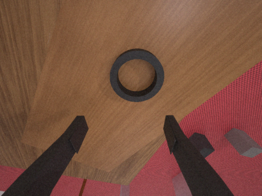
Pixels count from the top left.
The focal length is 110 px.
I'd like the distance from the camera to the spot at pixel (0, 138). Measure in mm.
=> roughly 351mm
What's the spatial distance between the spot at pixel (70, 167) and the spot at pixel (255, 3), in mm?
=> roughly 668mm
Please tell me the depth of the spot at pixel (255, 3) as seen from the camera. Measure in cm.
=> roughly 16.3cm
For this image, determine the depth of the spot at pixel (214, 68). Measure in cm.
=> roughly 21.5cm
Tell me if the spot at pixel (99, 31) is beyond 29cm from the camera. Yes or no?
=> no
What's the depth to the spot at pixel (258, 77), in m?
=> roughly 1.079m
